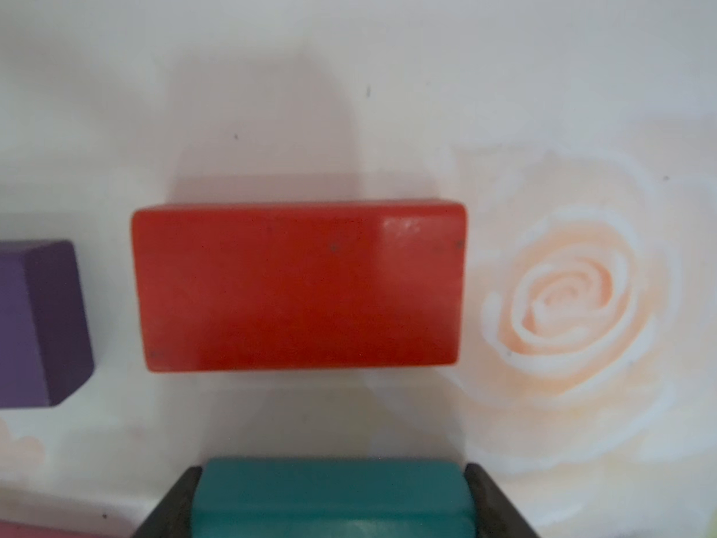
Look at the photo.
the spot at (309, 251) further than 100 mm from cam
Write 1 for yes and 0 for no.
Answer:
0
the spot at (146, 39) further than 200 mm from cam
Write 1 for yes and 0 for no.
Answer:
0
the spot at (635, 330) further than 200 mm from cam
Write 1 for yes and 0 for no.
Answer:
0
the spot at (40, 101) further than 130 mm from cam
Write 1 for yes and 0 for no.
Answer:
0
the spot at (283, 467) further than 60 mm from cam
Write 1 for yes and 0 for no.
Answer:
1
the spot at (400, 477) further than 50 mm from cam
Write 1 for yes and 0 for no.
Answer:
1
